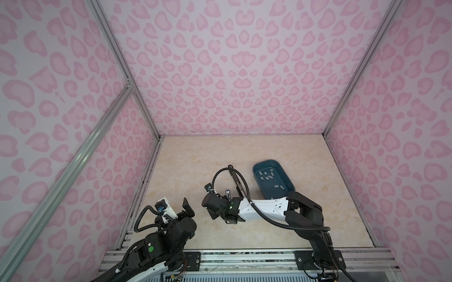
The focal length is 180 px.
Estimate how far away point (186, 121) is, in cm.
117.7
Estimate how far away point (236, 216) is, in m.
0.61
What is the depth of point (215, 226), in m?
0.85
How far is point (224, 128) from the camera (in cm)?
123.2
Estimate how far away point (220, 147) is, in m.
1.16
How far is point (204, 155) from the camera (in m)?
1.12
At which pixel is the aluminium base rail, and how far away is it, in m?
(211, 260), 0.761 m
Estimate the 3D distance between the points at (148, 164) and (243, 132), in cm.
66.8
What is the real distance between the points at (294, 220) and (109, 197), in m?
0.81
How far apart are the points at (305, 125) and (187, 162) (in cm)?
82.7
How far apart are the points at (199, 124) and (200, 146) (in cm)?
15.0
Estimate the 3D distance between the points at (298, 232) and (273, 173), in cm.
54.0
